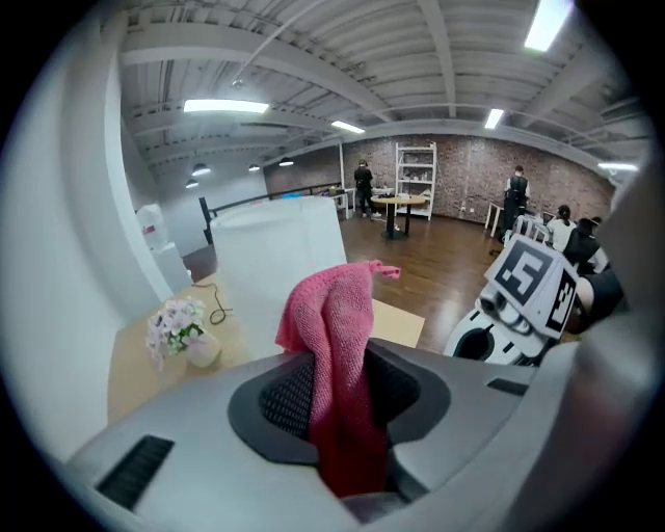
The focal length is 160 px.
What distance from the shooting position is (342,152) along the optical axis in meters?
4.369

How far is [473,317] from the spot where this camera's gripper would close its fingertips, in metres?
0.190

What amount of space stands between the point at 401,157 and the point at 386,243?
2.717m

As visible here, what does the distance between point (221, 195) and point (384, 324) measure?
5853mm

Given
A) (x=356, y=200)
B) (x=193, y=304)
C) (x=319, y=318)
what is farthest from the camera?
(x=356, y=200)

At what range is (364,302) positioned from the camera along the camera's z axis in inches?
4.14

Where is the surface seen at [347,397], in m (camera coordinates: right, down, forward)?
(0.009, 0.087, 0.083)

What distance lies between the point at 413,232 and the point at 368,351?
3.382 m

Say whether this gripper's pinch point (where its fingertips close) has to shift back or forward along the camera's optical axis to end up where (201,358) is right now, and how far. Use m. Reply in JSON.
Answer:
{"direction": "forward", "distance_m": 0.201}

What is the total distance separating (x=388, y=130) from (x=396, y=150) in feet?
2.229

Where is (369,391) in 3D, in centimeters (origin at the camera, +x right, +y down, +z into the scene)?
(2.3, 8.4, 8.5)

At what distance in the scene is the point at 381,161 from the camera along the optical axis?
386.7cm

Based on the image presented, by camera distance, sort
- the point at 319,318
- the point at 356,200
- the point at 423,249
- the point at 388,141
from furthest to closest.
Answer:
the point at 356,200
the point at 388,141
the point at 423,249
the point at 319,318

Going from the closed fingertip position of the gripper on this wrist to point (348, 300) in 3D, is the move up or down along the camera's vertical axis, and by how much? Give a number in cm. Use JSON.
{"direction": "up", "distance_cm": 2.8}

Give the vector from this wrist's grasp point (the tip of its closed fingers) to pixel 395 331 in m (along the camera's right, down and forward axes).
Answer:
(0.170, 0.147, 0.306)

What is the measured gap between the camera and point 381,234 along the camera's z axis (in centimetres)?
300.9

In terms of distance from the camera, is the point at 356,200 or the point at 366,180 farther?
the point at 356,200

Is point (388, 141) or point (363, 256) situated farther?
point (388, 141)

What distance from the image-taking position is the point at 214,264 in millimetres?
2614

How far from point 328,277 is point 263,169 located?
271.27 inches

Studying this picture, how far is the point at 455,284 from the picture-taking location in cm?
159.4

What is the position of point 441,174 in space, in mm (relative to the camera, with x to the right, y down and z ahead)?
(2665, -2223, 3142)

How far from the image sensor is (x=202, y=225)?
152.55 inches

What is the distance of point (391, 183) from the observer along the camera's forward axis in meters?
4.012

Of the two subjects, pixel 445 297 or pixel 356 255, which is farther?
pixel 356 255

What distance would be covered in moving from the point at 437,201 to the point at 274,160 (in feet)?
18.473

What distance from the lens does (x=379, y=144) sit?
12.033 ft
